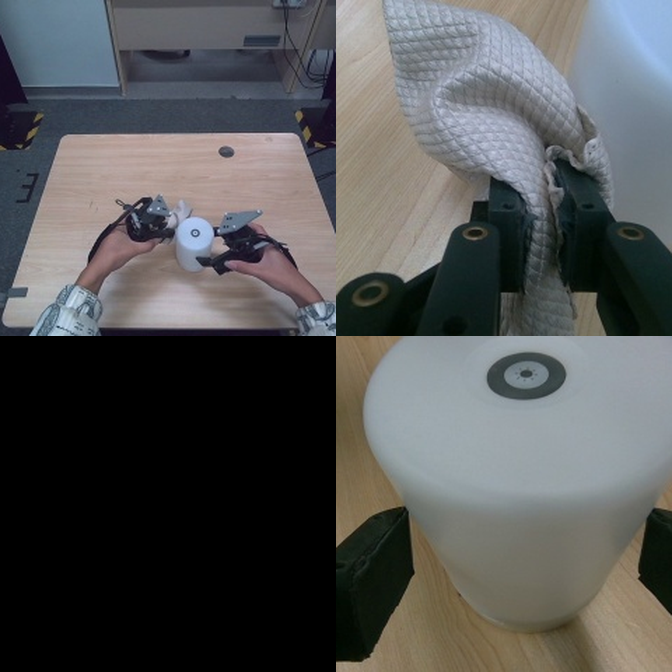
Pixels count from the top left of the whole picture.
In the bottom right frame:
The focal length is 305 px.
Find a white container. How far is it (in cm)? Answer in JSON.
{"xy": [532, 476], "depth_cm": 6.0}
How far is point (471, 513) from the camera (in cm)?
6.2
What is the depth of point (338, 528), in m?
0.197
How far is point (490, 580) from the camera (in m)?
0.106
